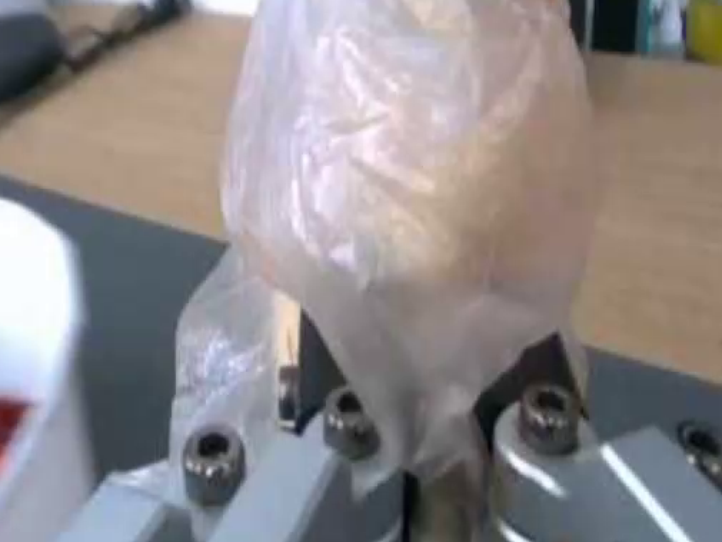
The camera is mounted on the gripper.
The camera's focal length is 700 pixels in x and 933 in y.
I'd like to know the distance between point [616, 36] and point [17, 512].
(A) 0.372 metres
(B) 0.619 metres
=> B
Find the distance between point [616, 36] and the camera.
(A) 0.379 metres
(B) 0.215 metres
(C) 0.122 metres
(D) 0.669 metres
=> D
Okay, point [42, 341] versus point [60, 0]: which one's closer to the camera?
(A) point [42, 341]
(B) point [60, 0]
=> A
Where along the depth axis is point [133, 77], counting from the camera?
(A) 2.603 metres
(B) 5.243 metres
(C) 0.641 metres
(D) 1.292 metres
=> C
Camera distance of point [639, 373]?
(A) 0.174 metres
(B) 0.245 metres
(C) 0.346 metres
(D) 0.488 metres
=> C
